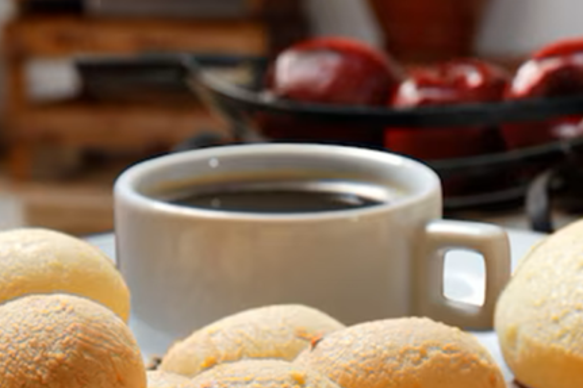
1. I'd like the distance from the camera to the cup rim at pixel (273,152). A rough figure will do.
531 mm.
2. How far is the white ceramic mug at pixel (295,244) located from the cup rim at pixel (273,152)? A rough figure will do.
Just about 72 mm.
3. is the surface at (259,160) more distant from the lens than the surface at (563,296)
Yes.
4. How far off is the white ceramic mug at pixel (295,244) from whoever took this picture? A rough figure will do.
Somewhere near 465 mm.
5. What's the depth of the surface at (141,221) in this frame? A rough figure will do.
Estimated at 477 mm.
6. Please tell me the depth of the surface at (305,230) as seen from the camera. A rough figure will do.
The surface at (305,230) sits about 465 mm away.
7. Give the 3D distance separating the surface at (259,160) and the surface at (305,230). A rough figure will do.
Close to 71 mm.
